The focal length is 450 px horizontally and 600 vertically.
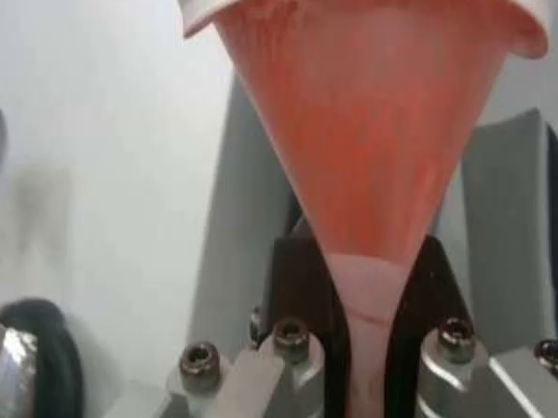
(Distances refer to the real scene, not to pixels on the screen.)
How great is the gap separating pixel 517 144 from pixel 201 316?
986 millimetres

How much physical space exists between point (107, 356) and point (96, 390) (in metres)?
0.050

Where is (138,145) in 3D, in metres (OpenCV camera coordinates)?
(-0.225, -0.075, 0.743)

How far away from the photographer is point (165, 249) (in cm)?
71.4

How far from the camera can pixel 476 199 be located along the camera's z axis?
1.511 m

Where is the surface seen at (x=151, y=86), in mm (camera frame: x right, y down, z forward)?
(-202, -145, 735)

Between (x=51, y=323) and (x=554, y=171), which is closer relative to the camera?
(x=51, y=323)

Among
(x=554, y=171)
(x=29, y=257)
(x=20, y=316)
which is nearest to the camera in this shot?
(x=20, y=316)

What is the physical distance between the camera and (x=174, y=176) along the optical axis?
2.325 ft

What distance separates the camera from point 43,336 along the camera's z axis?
674 mm

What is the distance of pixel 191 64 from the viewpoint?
70.2 centimetres

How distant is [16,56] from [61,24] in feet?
0.396

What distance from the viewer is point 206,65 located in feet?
2.263

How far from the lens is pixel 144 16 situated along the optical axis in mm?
747

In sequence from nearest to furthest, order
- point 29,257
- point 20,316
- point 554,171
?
point 20,316 → point 29,257 → point 554,171

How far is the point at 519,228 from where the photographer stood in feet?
4.226

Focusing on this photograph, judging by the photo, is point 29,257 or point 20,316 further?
point 29,257

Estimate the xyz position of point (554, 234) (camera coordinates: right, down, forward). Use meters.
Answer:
(0.752, 0.052, 1.184)

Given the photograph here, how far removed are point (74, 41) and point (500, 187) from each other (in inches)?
46.47

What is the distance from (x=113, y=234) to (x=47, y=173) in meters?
0.173

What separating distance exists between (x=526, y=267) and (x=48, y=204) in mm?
1229

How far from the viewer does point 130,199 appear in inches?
29.39
